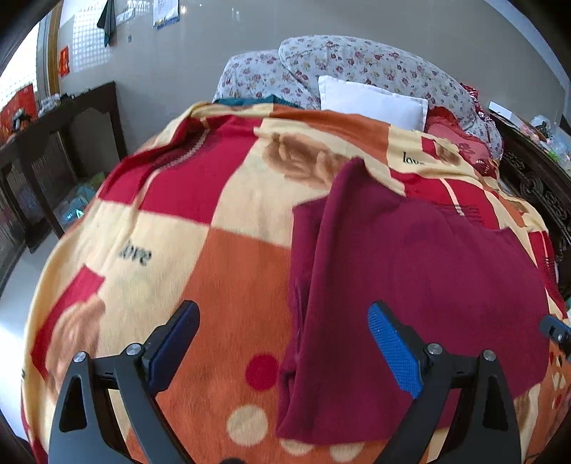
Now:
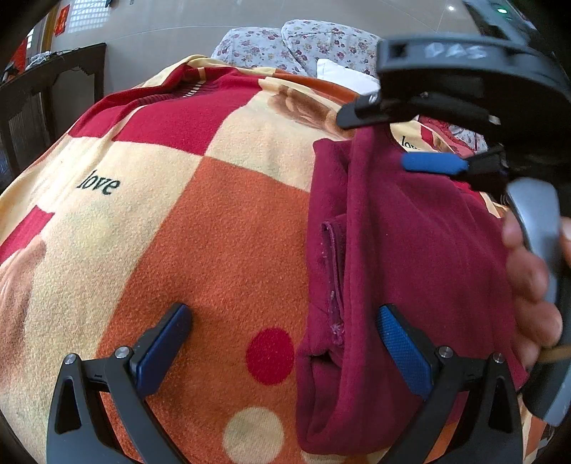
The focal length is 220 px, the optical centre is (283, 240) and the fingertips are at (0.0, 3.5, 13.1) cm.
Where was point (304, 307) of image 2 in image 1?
[287, 339]
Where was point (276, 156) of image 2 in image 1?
[265, 221]
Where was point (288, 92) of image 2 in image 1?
[280, 139]
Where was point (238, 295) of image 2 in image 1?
[239, 331]
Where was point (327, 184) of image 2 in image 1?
[301, 246]
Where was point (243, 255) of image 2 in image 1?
[243, 304]
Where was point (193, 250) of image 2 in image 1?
[208, 302]
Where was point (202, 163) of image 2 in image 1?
[210, 233]
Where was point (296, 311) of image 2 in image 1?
[281, 342]
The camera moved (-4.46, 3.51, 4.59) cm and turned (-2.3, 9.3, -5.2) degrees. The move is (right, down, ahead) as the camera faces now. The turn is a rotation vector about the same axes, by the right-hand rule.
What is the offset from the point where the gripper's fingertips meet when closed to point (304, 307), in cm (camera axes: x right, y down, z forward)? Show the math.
In image 1: (287, 339)
Lens distortion: small
Corrected for the turn = (287, 339) rotated by (2.3, -9.3, 5.2) degrees = (243, 328)
Disparity in x = 243 - 304 = -61 px
Pixels from centre = 243 - 283 = -40 px
Depth = (focal length × move right - pixels from centre × move ahead) / disparity = (220 × (-4.46) - (-40) × 4.59) / (-61) = (-981.2 - (-183.6)) / (-61) = -797.6 / (-61) = 13.1 cm
Right of the camera ≈ 1.3 cm
Down from the camera ≈ 4.2 cm
Offset = (right, down, depth) - fingertips = (1.3, 4.2, 13.1) - (0.0, 3.5, 13.1) = (1.3, 0.7, 0.0) cm
If I closed now, would that point be between the fingertips? yes
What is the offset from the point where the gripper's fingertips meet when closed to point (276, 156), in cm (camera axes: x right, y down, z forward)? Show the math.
In image 1: (265, 221)
Lens distortion: too large to triangulate
Depth ≈ 16.7 cm
Right of the camera ≈ -0.6 cm
Down from the camera ≈ -6.7 cm
Offset = (right, down, depth) - fingertips = (-0.6, -6.7, 16.7) - (0.0, 3.5, 13.1) = (-0.6, -10.2, 3.6) cm
If I closed now, would that point be between the fingertips? no
